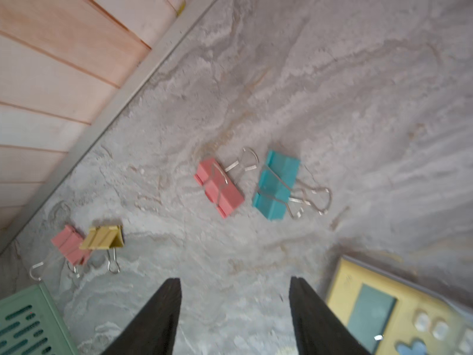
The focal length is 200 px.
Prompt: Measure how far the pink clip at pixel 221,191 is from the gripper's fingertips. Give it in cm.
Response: 9.3 centimetres

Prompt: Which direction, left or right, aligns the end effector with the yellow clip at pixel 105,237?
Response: left

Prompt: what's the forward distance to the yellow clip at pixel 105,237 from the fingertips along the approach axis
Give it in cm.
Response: 11.6 centimetres

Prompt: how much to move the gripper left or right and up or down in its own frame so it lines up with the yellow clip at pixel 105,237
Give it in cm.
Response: 15.7 centimetres to the left, then 7.9 centimetres down

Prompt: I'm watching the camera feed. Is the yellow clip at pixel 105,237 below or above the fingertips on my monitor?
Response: above

